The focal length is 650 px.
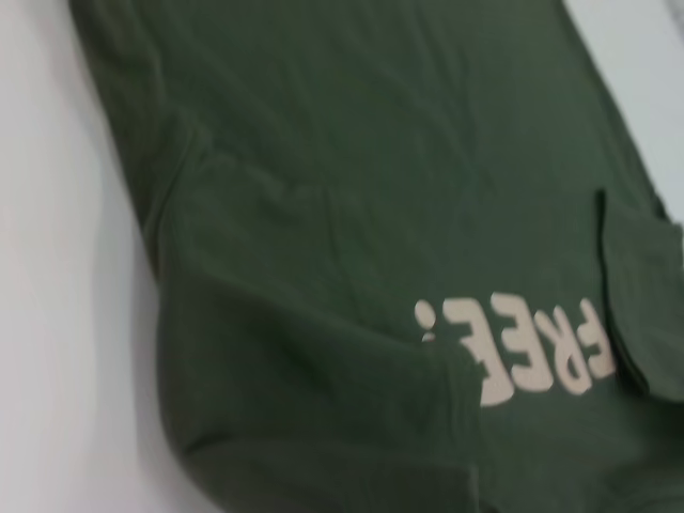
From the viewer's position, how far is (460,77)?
1.392 feet

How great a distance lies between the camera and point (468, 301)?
33.3 cm

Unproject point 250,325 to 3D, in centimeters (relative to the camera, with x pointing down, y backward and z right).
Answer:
(2.2, -22.2, -2.9)

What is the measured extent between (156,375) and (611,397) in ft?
0.916

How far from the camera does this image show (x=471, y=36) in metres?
0.459

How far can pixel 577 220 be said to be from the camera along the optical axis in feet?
1.467

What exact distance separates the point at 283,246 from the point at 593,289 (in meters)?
0.249

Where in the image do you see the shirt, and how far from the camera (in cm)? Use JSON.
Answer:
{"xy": [353, 214], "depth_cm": 30.0}

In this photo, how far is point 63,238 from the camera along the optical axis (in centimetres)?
21.1

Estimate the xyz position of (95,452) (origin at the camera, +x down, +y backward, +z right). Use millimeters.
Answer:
(56, -190, -69)

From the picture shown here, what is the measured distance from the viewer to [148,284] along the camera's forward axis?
0.223 meters

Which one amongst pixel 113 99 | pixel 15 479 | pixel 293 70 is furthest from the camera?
pixel 293 70

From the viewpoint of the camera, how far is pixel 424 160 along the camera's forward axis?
0.360 metres

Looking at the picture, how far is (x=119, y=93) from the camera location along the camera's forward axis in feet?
0.805

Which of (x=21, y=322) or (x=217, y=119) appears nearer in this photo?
(x=21, y=322)

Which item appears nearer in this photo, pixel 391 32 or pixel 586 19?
pixel 391 32

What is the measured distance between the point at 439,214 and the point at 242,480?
193mm

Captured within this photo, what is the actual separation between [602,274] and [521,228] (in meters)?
0.083
